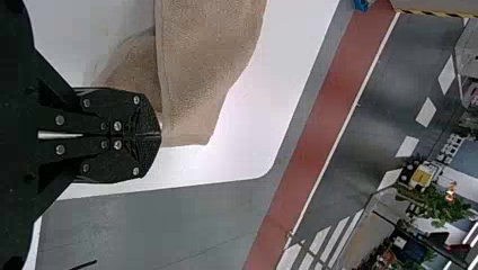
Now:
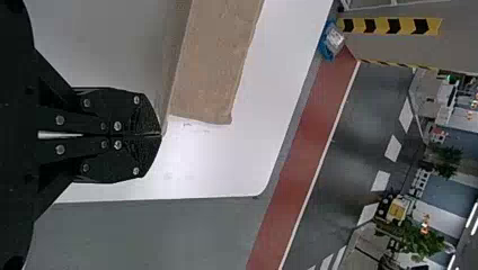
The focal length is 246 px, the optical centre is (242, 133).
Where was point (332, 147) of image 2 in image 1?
[356, 112]
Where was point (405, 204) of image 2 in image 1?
[431, 170]
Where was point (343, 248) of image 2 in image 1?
[360, 211]
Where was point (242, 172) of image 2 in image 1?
[239, 153]
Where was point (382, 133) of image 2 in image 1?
[416, 96]
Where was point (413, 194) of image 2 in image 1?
[441, 160]
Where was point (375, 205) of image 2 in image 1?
[399, 171]
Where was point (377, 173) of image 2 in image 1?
[404, 139]
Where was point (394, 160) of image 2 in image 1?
[425, 125]
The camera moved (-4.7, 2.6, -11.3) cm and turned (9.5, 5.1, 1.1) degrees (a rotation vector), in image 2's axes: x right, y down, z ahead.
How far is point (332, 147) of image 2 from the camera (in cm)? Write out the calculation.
Match in image 1: (356, 112)
Lens distortion: small
Without the rotation = (356, 112) rotated by (-9.5, -5.1, -1.1) degrees = (330, 151)
Shift in y = 151 - 147 = 4 px, too small to triangulate
Depth ≈ 318.4 cm
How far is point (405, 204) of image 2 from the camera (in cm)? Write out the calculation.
Match in image 1: (431, 170)
Lens distortion: small
Without the rotation = (431, 170) rotated by (-9.5, -5.1, -1.1) degrees = (405, 206)
Shift in y = 206 - 204 = 2 px, too small to triangulate
Depth ≈ 728.2 cm
